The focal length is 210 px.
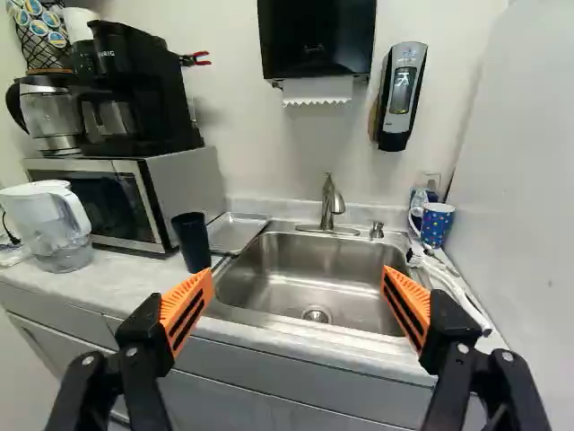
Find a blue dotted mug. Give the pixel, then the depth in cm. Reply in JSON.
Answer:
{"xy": [436, 224], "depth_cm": 69.9}

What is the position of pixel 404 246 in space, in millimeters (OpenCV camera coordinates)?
(390, 76, 760)

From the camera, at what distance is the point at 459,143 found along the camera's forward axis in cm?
73.0

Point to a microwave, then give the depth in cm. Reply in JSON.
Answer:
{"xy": [183, 193], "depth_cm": 73.6}

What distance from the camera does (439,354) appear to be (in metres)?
0.110

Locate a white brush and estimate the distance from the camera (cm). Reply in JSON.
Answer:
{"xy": [458, 291], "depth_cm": 52.5}

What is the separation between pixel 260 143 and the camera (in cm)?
90.2

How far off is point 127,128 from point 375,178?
89.7 centimetres

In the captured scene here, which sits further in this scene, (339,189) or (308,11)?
(339,189)

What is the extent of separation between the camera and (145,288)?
0.589 metres

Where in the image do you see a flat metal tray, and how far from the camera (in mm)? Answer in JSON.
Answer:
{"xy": [234, 233], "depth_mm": 874}

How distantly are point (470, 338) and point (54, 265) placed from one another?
976 millimetres

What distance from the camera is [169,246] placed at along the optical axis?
699 millimetres

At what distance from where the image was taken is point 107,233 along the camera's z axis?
722 millimetres

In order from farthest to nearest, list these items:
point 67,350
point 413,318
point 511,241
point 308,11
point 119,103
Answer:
point 67,350, point 119,103, point 308,11, point 511,241, point 413,318

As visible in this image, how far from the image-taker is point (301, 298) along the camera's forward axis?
32.41 inches

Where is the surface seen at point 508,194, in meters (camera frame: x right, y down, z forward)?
(0.469, -0.068, 0.460)

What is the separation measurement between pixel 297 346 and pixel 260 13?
801mm

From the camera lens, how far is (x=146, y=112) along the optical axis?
0.666 metres

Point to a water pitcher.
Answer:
(55,224)

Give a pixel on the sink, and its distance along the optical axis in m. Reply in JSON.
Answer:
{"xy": [309, 266], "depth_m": 0.893}

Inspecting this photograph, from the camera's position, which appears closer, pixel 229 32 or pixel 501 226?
pixel 501 226

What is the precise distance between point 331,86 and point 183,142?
1.733 feet
